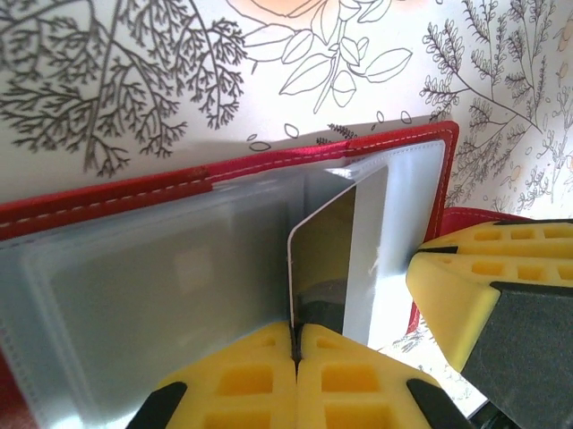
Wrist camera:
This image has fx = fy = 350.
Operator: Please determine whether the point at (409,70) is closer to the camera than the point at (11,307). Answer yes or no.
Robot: No
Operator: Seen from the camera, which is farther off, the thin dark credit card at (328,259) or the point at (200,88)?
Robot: thin dark credit card at (328,259)
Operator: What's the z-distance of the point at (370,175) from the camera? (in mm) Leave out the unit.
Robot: 110
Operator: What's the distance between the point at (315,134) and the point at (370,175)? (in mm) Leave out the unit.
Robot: 23
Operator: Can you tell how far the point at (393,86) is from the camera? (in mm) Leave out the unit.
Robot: 110
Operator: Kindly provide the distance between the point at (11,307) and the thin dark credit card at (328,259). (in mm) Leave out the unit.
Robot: 73
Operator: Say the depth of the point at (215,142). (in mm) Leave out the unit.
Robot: 83
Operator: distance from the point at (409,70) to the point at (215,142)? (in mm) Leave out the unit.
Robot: 70
